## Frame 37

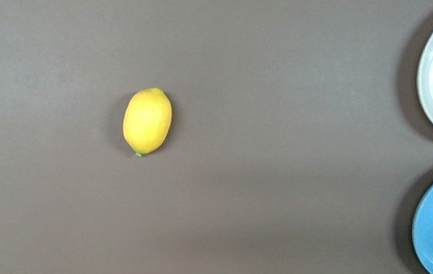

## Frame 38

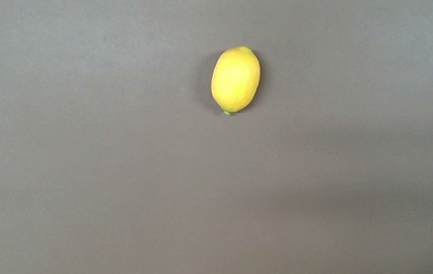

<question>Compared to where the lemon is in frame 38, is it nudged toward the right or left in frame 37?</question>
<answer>left</answer>
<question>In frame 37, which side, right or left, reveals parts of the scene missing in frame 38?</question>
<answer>right</answer>
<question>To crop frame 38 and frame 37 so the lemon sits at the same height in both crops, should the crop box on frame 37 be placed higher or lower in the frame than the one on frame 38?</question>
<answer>lower</answer>
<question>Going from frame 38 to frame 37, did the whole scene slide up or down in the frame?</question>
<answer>down</answer>
